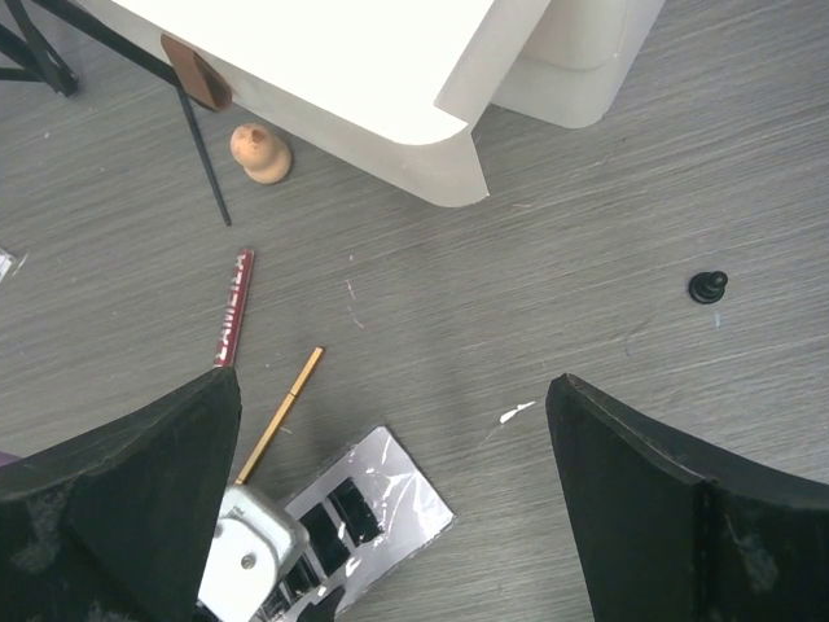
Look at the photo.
Which way, right or left, should the robot turn its wrist to bring the small tan knob at pixel [262, 154] to the middle of the picture?
Answer:
left
Say someone nudges the small tan knob at pixel [262, 154] straight away from the middle of the picture. Would it slide left or right?
Answer:
left
